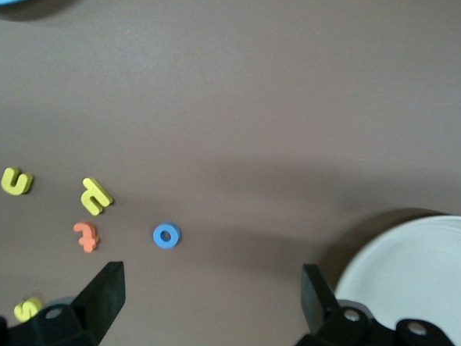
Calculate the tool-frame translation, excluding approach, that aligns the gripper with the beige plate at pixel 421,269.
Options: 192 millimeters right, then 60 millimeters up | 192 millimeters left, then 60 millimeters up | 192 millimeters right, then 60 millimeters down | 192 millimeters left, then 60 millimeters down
192 millimeters right, then 60 millimeters down
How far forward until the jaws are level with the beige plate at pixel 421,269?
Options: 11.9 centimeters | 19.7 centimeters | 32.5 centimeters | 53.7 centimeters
11.9 centimeters
